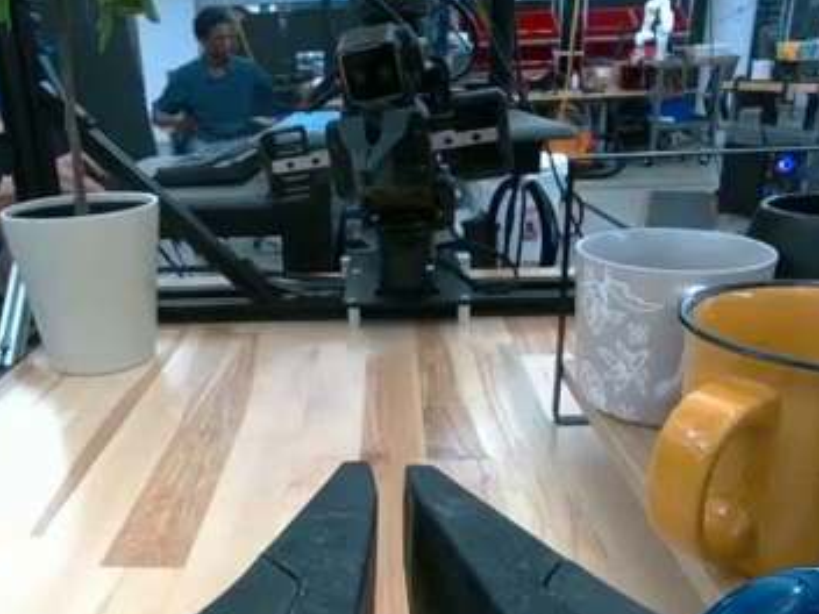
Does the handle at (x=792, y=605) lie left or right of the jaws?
Right.
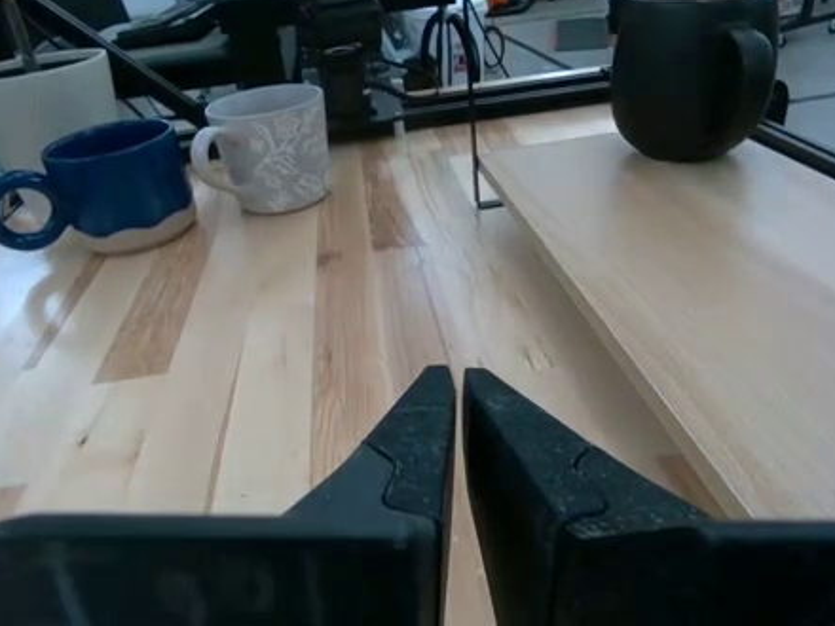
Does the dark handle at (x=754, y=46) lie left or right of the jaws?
Right.
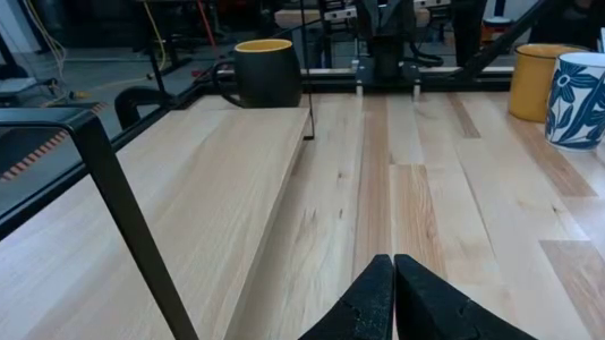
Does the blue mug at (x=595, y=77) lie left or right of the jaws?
Right.
